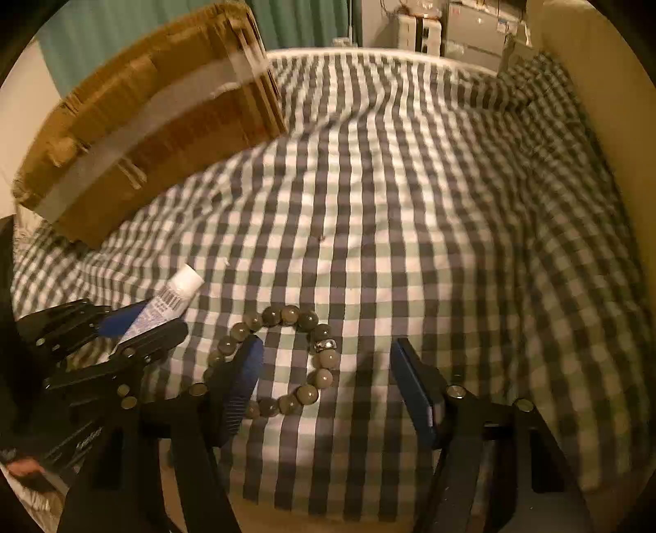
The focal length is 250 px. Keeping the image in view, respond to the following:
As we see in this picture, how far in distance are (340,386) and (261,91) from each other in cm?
23.6

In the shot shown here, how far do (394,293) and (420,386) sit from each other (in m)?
0.073

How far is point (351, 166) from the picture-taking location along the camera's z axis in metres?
0.198

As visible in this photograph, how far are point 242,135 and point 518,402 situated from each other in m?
0.279

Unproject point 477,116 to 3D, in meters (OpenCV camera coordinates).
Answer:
(0.181, -0.191, 0.221)

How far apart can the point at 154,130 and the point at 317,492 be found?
27.8 centimetres

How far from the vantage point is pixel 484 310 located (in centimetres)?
13.7

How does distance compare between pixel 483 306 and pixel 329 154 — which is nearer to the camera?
pixel 483 306

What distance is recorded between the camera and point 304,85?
0.257 meters

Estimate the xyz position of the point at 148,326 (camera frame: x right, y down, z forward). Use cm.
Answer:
(-12.0, 3.4, 13.7)

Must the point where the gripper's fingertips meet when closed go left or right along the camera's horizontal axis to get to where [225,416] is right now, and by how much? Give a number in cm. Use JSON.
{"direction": "left", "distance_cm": 3.4}

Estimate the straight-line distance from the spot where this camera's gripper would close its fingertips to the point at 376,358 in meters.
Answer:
0.028

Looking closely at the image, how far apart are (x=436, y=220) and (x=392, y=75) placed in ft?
0.778

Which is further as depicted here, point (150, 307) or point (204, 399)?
point (150, 307)

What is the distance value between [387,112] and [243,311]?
0.802ft

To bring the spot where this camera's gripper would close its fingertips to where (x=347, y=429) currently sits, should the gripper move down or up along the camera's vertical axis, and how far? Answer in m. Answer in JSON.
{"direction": "down", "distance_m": 0.047}

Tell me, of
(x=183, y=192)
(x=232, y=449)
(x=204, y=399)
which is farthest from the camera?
(x=183, y=192)

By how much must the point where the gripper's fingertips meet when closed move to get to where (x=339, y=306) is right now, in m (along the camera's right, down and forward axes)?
(0.006, -0.018, 0.021)

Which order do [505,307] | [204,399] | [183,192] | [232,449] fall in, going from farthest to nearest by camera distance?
1. [183,192]
2. [505,307]
3. [232,449]
4. [204,399]

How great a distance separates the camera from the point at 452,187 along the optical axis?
0.183 m

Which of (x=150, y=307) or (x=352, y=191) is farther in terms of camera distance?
(x=352, y=191)

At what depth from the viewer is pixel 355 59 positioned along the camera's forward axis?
28.7cm

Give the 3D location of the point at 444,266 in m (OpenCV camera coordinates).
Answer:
(0.073, -0.005, 0.146)

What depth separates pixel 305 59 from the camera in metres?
0.298

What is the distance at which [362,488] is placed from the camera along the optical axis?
0.325 feet

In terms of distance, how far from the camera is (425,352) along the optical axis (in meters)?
0.133

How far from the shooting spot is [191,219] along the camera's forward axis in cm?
19.4
